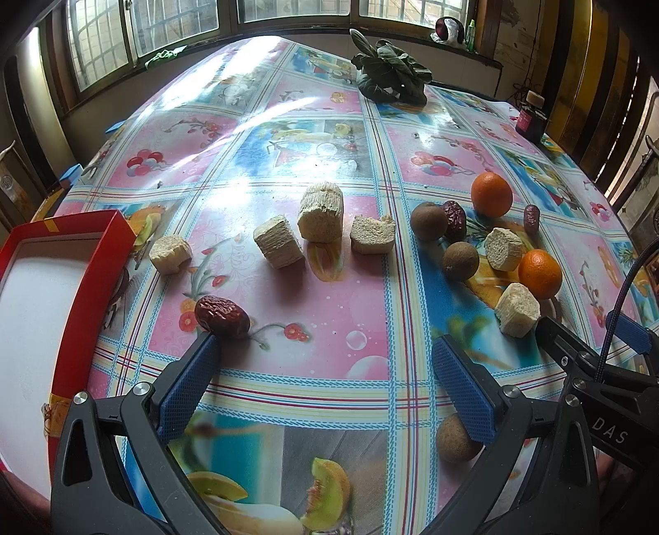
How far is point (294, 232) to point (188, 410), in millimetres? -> Estimated: 116 mm.
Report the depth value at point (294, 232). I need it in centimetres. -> 15.6 cm.
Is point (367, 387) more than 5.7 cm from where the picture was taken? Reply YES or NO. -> YES
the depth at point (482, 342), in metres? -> Roughly 0.114 m from the viewpoint.
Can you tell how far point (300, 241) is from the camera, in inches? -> That's 6.0 in.
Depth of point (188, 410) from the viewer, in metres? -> Roughly 0.074 m.
